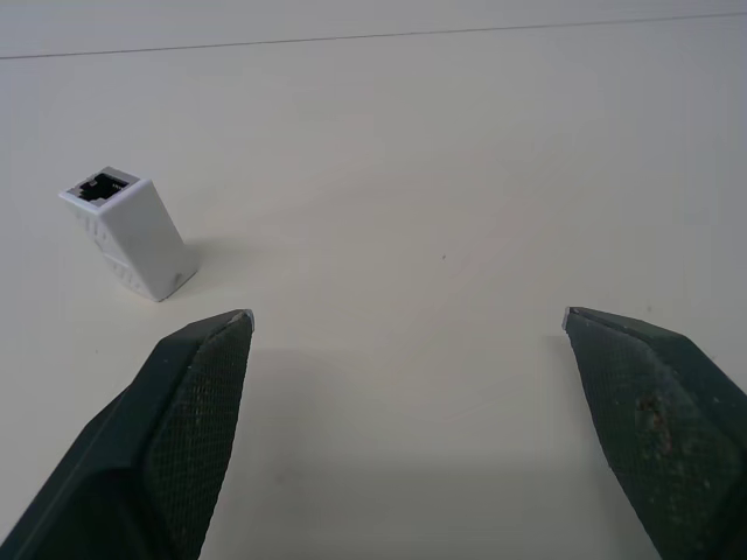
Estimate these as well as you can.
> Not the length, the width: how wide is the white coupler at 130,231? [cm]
I'd say 2.2 cm.
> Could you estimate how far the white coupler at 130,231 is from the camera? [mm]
Estimated at 124 mm.
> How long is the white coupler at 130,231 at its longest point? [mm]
close to 39 mm
